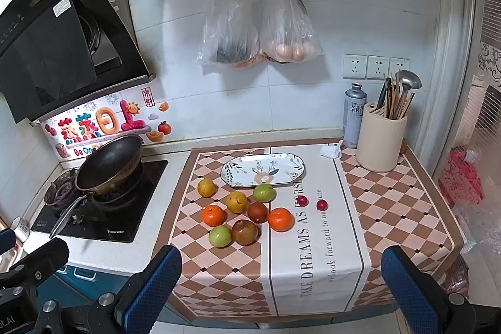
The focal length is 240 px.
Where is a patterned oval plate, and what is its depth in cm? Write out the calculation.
Position in the image: (275, 167)
Opposite edges: (221, 172), (304, 167)
Apparent size = sqrt((304 - 221)^2 + (172 - 167)^2) = 83 px
True size: about 28.2 cm
Distance from the camera = focal length * true size / apparent size = 240 * 28.2 / 83 = 81.5 cm
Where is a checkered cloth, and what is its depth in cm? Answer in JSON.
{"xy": [396, 211], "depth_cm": 64.3}
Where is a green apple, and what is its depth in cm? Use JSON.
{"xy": [264, 192], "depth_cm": 68.1}
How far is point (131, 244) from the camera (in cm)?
60.2
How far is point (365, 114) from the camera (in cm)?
70.6
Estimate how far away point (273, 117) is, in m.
0.893
